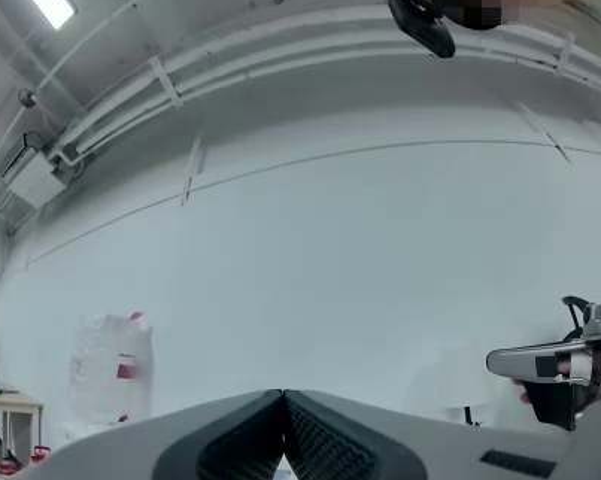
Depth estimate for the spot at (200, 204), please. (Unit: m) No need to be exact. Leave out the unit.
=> 1.3
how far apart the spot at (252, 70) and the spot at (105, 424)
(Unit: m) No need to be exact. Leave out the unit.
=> 2.1
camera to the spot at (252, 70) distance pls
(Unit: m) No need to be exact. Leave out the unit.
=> 1.3
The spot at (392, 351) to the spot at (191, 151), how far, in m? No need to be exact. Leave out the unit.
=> 1.8
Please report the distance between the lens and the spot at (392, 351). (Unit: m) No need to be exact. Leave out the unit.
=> 0.7
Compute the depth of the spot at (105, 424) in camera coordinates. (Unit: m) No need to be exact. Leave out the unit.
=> 0.5
